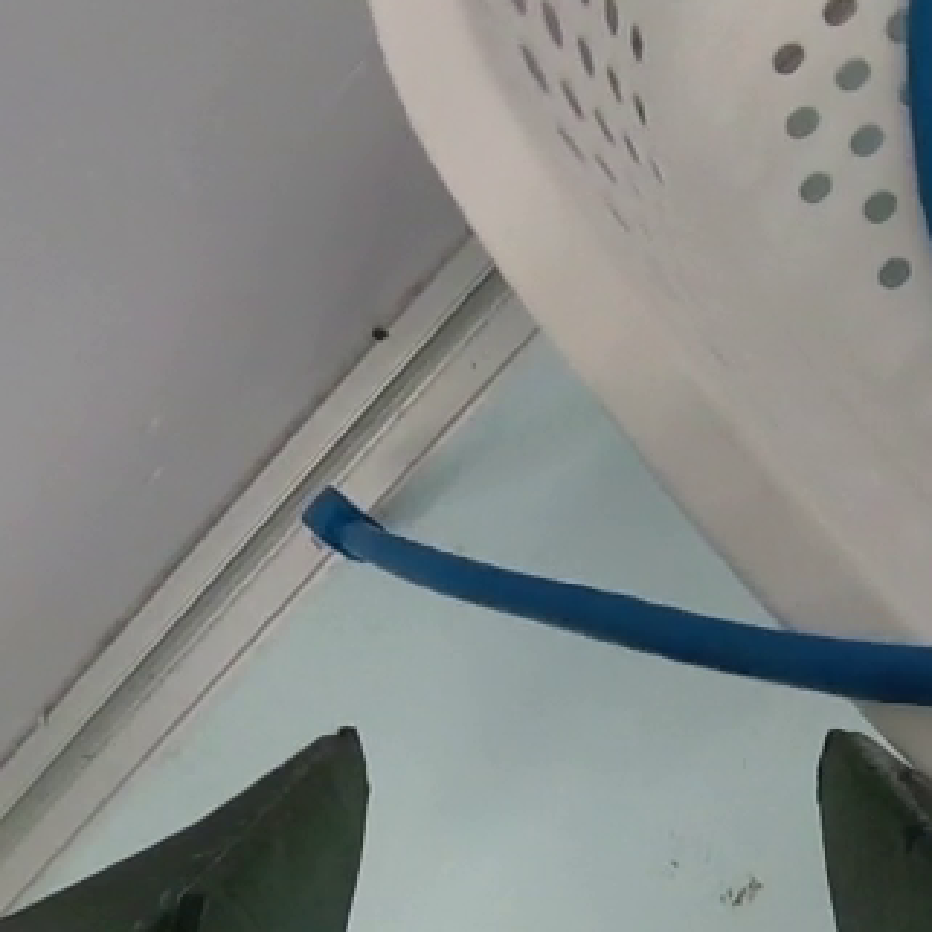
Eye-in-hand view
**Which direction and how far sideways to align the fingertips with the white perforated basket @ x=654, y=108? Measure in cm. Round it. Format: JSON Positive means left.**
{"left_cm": -1}

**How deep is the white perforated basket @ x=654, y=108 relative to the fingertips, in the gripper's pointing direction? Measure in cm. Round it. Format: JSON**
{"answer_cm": 11}

